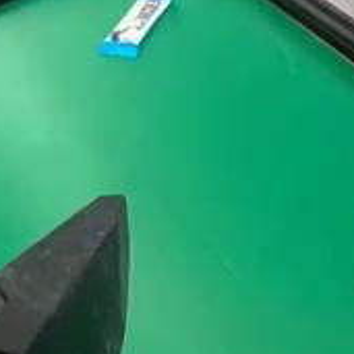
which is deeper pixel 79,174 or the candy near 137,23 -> The candy near 137,23
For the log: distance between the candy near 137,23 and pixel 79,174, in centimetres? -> 17.0 cm
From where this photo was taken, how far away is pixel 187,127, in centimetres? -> 48.3 cm
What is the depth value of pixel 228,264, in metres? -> 0.401 m
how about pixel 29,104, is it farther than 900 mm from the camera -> No
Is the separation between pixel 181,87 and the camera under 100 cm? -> Yes
